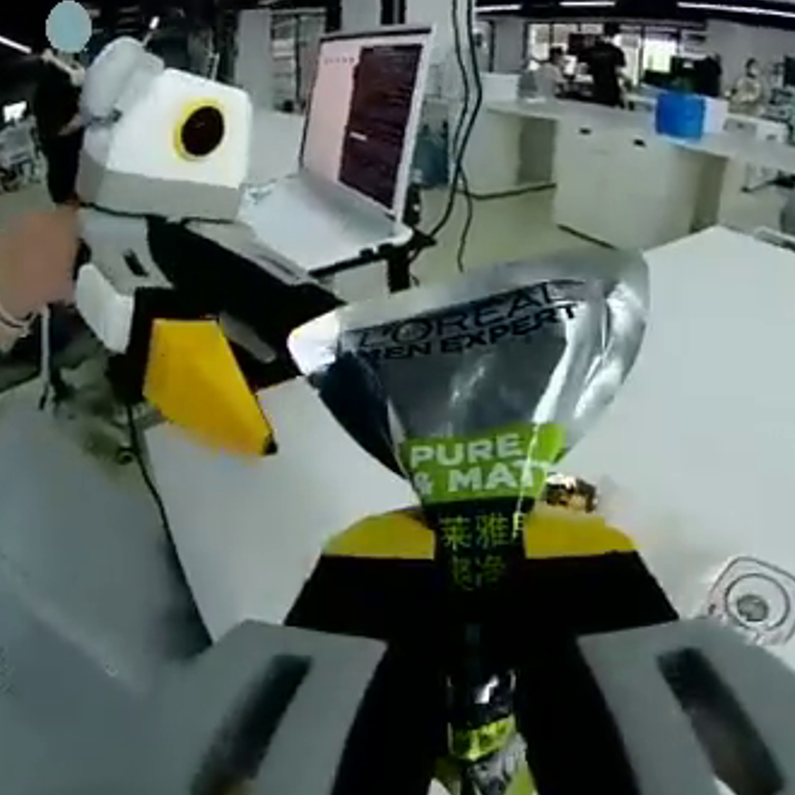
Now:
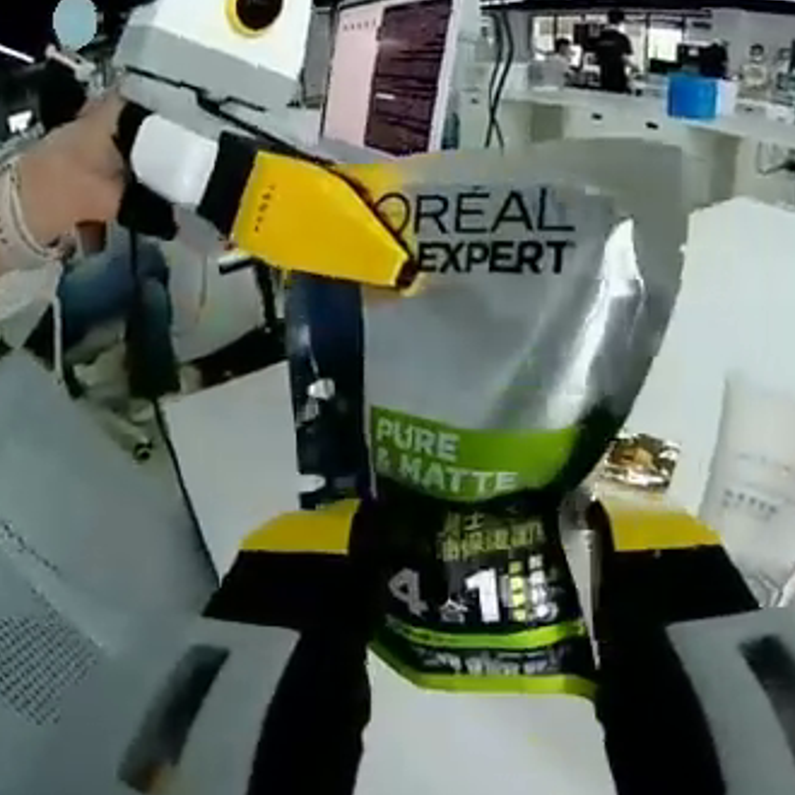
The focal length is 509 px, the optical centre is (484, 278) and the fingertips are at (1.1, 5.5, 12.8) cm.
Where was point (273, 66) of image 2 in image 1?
[218, 181]
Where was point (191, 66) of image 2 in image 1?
[141, 196]
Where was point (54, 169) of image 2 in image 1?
[23, 259]
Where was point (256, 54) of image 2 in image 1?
[202, 173]
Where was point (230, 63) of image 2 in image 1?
[177, 187]
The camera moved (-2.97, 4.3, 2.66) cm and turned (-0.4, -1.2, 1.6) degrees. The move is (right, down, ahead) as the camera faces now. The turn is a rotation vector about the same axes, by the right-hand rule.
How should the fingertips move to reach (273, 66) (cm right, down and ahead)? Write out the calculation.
Same point in image 1: (218, 181)
Lens distortion: too large to triangulate
Depth by eye ≈ 18.6 cm
Right of the camera ≈ -8.8 cm
Down from the camera ≈ -8.9 cm
Offset = (right, down, depth) - fingertips = (-8.8, -8.9, 18.6) - (1.1, 5.5, 12.8) = (-9.9, -14.4, 5.8) cm
Would closing now pinch that exact spot? no
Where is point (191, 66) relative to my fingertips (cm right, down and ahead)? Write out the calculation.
Same point in image 1: (141, 196)
Lens distortion: too large to triangulate
Depth by eye ≈ 15.7 cm
Right of the camera ≈ -11.1 cm
Down from the camera ≈ -8.1 cm
Offset = (right, down, depth) - fingertips = (-11.1, -8.1, 15.7) - (1.1, 5.5, 12.8) = (-12.2, -13.6, 2.9) cm
Would closing now pinch that exact spot? no
